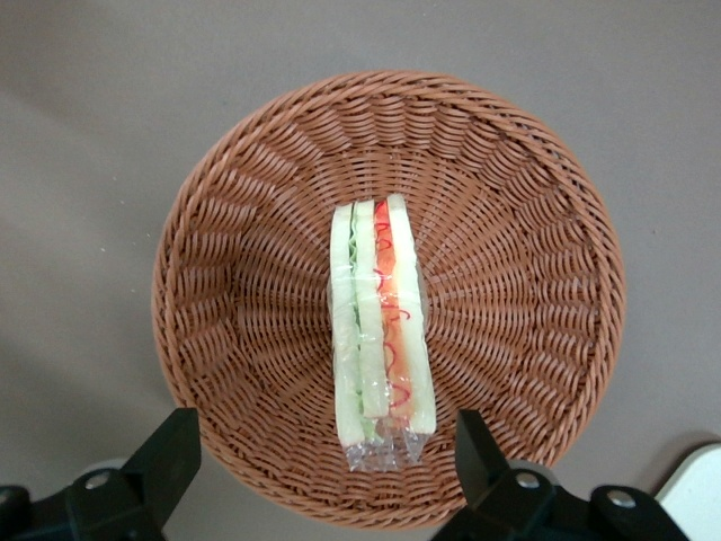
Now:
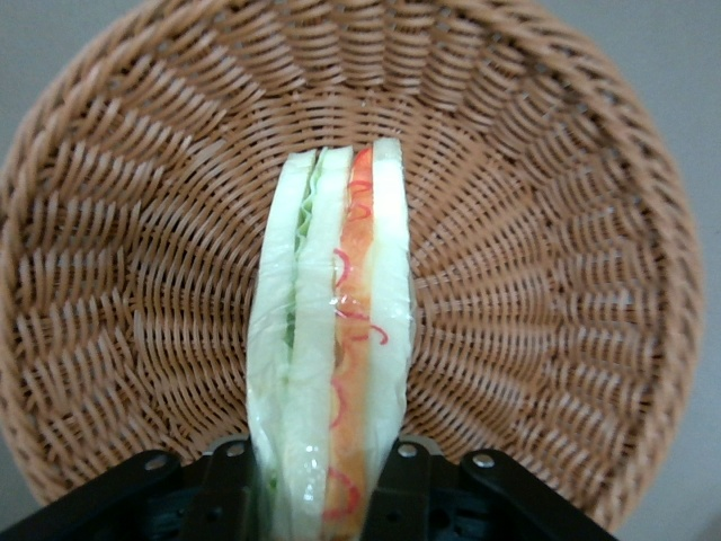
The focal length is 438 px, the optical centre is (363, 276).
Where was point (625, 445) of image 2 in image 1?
[579, 384]
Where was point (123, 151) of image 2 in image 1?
[234, 200]
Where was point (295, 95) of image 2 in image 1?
[344, 153]
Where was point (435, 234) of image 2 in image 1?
[444, 245]
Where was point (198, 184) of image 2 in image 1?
[280, 217]
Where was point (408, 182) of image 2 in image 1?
[423, 212]
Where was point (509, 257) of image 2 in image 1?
[497, 258]
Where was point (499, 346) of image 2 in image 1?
[493, 321]
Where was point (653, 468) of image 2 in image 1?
[597, 397]
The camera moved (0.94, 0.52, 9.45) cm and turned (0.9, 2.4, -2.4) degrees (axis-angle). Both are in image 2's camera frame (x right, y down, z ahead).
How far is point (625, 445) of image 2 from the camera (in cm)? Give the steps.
Match in image 1: (579, 384)
Lens distortion: small
With the camera's turn undone = (579, 384) rotated by (-0.9, -2.4, 2.4) degrees = (553, 398)
Parallax in x = 553 - 625 = -72 px
Pixels from centre = 553 - 363 = 190 px
Depth = (focal length * move right - pixels from centre * move ahead) / parallax = (438 * 0.94 - 190 * 9.45) / (-72) = (411.72 - 1795.5) / (-72) = -1383.78 / (-72) = 19.2 cm
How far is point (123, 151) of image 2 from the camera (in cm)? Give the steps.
Match in image 1: (234, 200)
Lens distortion: small
With the camera's turn undone = (234, 200) rotated by (-0.9, -2.4, 2.4) degrees = (217, 200)
Parallax in x = 217 - 123 = 94 px
Pixels from centre = 217 - 363 = -146 px
Depth = (focal length * move right - pixels from centre * move ahead) / parallax = (438 * 0.94 - (-146) * 9.45) / 94 = (411.72 - (-1379.7)) / 94 = 1791.42 / 94 = 19.1 cm
